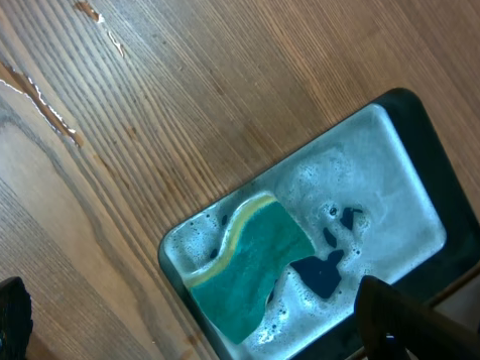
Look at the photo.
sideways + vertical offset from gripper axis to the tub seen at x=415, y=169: Go 22.6 centimeters to the right and 6.4 centimeters down.
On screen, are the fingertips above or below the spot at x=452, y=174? In the picture, the fingertips are below the spot at x=452, y=174.
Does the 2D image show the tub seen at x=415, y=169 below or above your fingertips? The tub seen at x=415, y=169 appears above the fingertips in the 2D image.
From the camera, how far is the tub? The depth is 33.0 centimeters.
